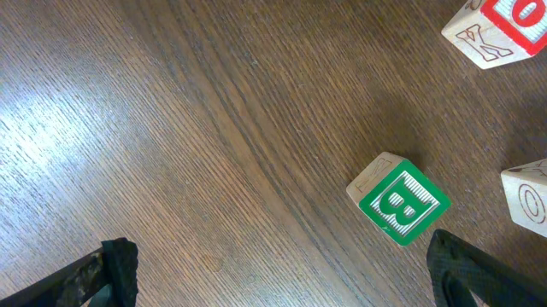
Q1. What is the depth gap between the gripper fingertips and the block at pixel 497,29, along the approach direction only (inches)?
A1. Approx. 2.0in.

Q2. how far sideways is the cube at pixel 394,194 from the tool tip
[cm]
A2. Roughly 5.4cm to the right for the cube at pixel 394,194.

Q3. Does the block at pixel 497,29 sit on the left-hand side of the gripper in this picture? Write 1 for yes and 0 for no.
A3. 0

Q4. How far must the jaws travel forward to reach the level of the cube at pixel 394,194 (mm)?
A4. Approximately 31mm.

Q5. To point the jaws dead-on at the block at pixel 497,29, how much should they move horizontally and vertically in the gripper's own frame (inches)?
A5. The alignment correction needed for the block at pixel 497,29 in the gripper's frame is 3.6in to the right and 2.7in up.

